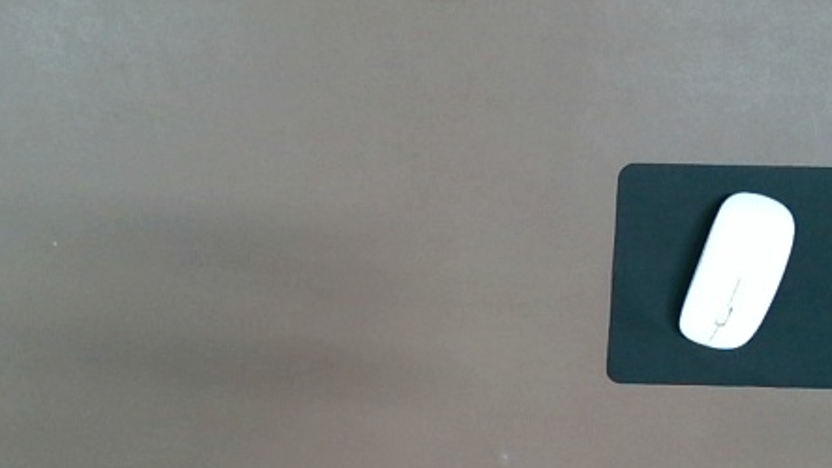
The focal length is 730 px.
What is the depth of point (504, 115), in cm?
50.6
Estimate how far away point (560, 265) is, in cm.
53.2
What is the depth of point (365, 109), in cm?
50.9
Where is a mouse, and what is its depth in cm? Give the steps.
Location: (739, 269)
Endpoints: (710, 347), (767, 195)
Span in pixels = sqrt((767 - 710)^2 + (347 - 195)^2) = 162 px
Actual span: about 11.2 cm
Distance = focal length * actual span / span in pixels = 730 * 11.2 / 162 = 50.5 cm
